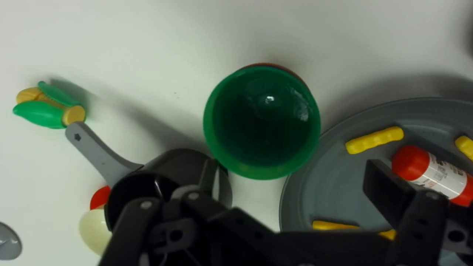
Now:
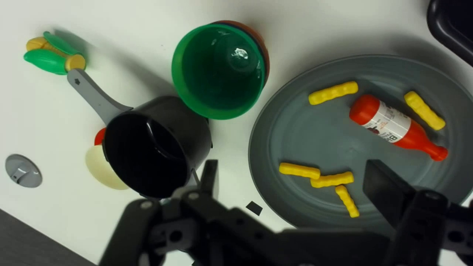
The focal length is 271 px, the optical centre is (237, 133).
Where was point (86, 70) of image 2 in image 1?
[87, 122]
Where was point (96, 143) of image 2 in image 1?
[92, 207]
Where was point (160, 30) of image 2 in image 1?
[174, 77]
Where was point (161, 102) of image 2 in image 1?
[175, 156]
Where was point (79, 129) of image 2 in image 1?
[72, 188]
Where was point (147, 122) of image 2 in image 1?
[155, 181]
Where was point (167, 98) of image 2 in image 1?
[181, 151]
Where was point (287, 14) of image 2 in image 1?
[318, 57]
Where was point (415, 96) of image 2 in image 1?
[468, 142]
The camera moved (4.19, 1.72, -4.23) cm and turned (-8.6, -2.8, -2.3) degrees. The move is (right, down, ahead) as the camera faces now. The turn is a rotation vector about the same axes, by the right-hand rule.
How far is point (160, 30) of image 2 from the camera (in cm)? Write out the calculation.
Same point in image 1: (174, 77)
Lens distortion: small
With the camera's turn undone = (174, 77) rotated by (8.6, 2.8, 2.3) degrees = (189, 31)
Shift in x = 189 − 160 = 29 px
Pixels from centre = 189 − 237 = -48 px
Depth = (focal length × move right − pixels from centre × move ahead) / shift = (271 × 4.19 − (-48) × (-4.23)) / 29 = (1135.49 − 203.04) / 29 = 932.45 / 29 = 32.2 cm
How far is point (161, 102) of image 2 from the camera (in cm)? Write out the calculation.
Same point in image 1: (175, 156)
Lens distortion: small
With the camera's turn undone = (175, 156) rotated by (8.6, 2.8, 2.3) degrees = (189, 113)
Shift in x = 189 − 161 = 28 px
Pixels from centre = 189 − 237 = -48 px
Depth = (focal length × move right − pixels from centre × move ahead) / shift = (271 × 4.19 − (-48) × (-4.23)) / 28 = (1135.49 − 203.04) / 28 = 932.45 / 28 = 33.3 cm
